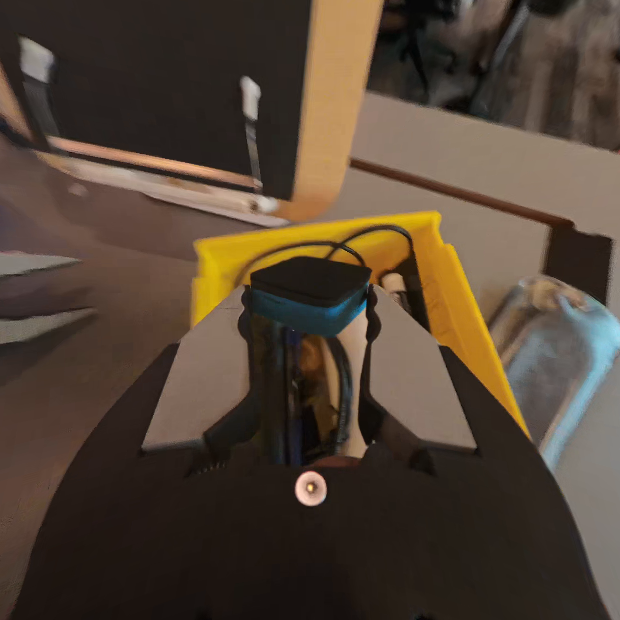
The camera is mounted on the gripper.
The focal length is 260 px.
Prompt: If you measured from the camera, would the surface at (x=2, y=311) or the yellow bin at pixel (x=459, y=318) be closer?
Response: The yellow bin at pixel (x=459, y=318).

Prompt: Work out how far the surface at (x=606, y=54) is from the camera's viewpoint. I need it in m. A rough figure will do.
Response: 1.76 m.

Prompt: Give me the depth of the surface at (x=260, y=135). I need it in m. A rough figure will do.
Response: 0.23 m.

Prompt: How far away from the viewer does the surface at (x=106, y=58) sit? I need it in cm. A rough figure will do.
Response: 21 cm.

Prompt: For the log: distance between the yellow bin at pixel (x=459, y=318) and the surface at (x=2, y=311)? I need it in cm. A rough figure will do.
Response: 49 cm.

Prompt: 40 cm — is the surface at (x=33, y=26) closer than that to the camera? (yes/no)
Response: Yes.

